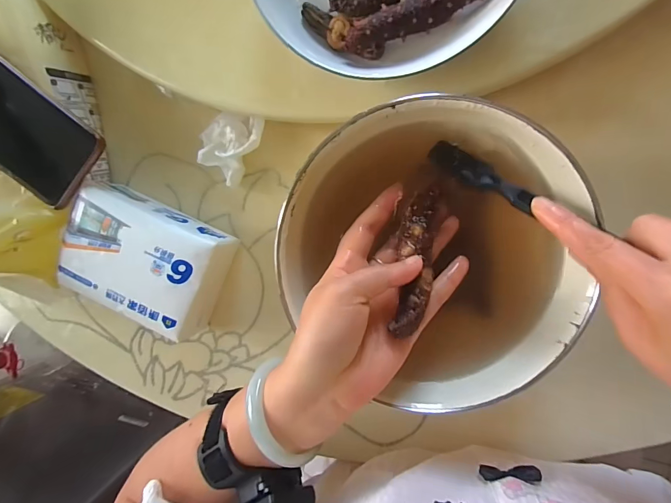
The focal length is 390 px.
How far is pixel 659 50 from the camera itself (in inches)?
11.62

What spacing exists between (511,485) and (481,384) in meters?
0.069

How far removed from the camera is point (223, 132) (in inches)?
12.97

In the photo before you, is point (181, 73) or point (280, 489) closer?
point (280, 489)

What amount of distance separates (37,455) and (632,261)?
128.5 cm

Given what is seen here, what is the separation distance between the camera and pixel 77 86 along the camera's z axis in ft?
1.108

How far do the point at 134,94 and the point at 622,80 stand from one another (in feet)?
1.457

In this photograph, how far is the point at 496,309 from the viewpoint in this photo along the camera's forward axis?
29.4cm

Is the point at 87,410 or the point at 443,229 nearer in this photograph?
the point at 443,229

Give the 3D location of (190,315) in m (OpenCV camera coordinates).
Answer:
(-0.122, 0.053, 0.321)

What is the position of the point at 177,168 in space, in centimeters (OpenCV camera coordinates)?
(-14.8, -7.8, 35.7)

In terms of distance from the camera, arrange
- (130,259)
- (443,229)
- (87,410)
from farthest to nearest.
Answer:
(87,410)
(130,259)
(443,229)

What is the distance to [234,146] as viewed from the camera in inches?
12.96

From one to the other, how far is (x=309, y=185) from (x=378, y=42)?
0.342 feet

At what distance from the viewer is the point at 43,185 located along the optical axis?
362 millimetres

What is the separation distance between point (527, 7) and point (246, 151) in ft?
0.755

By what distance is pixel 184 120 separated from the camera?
446 millimetres

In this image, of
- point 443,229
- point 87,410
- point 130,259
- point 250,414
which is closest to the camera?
point 250,414

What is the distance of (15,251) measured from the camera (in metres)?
0.307

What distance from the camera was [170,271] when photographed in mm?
305

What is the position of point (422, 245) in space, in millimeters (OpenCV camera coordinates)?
(58, -4, 263)

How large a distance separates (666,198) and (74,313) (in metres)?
0.530
